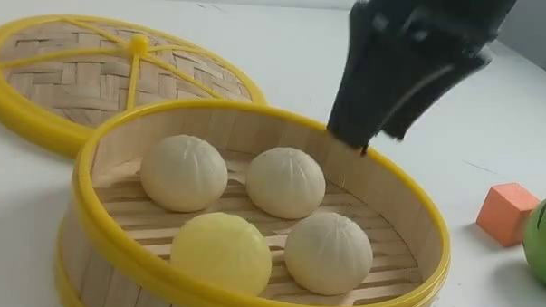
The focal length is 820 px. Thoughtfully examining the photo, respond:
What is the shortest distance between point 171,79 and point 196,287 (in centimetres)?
29.3

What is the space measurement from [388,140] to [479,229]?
5.67 inches

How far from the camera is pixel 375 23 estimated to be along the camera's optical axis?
0.385 m

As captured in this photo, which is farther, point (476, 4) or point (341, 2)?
point (341, 2)

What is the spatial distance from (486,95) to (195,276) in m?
0.650

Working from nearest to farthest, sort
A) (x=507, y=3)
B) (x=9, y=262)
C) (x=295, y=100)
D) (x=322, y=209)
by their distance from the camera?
(x=507, y=3)
(x=9, y=262)
(x=322, y=209)
(x=295, y=100)

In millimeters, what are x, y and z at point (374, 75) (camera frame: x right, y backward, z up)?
(49, -397, 38)

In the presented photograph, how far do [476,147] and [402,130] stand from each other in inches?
15.62

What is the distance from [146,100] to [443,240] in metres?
0.250

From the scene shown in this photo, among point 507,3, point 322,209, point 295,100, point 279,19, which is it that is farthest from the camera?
point 279,19

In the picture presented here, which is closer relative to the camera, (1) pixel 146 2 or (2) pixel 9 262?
(2) pixel 9 262

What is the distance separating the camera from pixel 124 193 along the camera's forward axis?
1.619 ft

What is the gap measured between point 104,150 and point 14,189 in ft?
0.251

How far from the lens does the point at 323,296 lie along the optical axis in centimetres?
46.6

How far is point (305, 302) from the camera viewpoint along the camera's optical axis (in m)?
0.457

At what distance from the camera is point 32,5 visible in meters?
0.795

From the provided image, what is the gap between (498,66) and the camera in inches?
42.51

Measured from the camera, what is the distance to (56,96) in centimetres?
59.9

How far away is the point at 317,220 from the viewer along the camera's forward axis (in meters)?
0.473

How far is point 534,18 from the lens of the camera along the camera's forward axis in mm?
1307

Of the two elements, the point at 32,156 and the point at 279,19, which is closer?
the point at 32,156

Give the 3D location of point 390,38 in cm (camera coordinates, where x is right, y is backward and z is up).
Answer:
(5.6, -38.4, 5.5)

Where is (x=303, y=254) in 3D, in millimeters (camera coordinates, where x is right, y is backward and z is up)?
(17, -460, -57)
